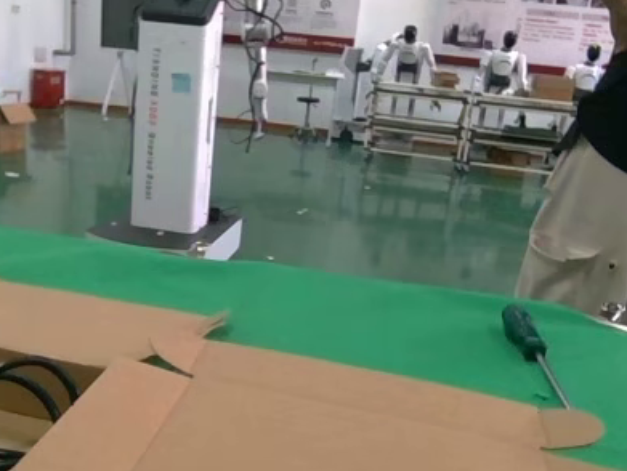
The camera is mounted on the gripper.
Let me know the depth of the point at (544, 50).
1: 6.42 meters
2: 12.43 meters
1
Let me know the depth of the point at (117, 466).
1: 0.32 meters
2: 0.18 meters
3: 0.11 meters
1
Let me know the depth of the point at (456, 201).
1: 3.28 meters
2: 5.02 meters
2
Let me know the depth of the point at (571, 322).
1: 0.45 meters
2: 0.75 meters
2
